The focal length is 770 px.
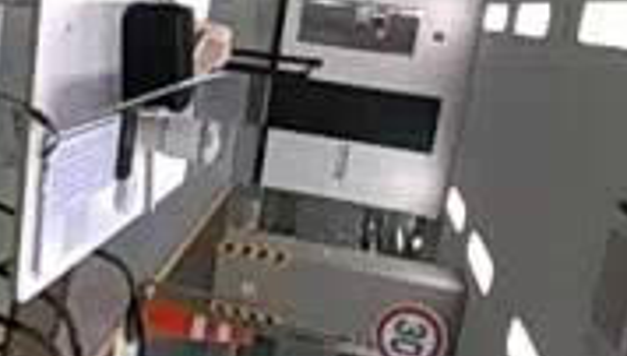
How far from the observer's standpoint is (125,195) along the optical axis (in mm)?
1656

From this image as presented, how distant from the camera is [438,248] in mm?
8992

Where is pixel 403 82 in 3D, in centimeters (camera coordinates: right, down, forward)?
(94.4, -105.9, 873.6)

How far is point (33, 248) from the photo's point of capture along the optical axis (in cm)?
117.5

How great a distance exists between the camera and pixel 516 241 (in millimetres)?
6432

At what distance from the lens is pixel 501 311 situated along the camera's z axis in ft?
21.297

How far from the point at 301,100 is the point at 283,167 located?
31.08 inches

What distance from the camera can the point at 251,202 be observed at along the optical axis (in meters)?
8.889

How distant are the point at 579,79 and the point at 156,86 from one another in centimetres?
458.5

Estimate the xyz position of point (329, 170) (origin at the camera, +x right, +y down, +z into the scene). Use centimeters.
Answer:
(14.0, -8.4, 888.6)

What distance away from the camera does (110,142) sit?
1473 millimetres

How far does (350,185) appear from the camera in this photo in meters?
8.913

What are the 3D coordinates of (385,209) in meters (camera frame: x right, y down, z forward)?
(0.766, 0.354, 8.949)

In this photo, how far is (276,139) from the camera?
28.837 ft
